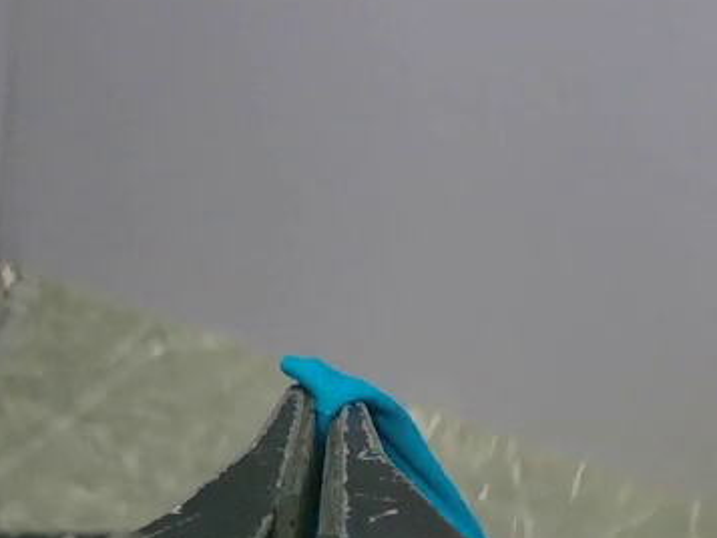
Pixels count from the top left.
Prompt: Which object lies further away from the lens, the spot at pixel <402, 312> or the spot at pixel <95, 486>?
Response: spot at pixel <402, 312>

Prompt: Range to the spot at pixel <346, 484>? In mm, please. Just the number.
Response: 94

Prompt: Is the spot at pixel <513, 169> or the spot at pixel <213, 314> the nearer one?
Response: spot at pixel <513, 169>

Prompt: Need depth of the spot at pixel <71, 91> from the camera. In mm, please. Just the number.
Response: 704

